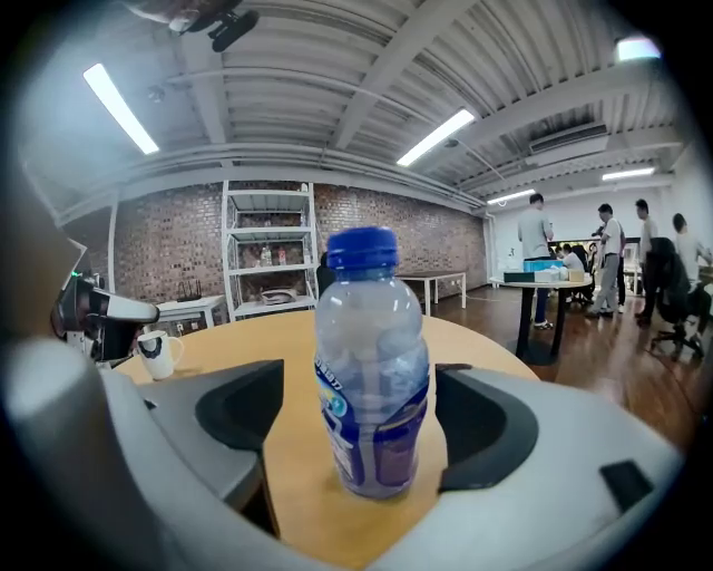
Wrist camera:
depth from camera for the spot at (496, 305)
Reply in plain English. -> The z-distance from the camera to the spot at (496, 305) is 9.2 feet.
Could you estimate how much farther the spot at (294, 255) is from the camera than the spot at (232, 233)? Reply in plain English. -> The front-to-back separation from the spot at (232, 233) back to the spot at (294, 255) is 2.9 feet.
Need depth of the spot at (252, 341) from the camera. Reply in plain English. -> The z-distance from the camera to the spot at (252, 341) is 1.5 feet.
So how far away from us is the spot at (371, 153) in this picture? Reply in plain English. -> From the viewpoint of this photo, the spot at (371, 153) is 8.3 feet away.
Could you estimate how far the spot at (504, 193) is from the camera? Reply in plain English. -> Relative to the camera, the spot at (504, 193) sits at a depth of 11.7 feet.
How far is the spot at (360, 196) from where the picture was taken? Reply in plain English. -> From the lens, the spot at (360, 196) is about 9.0 feet away.
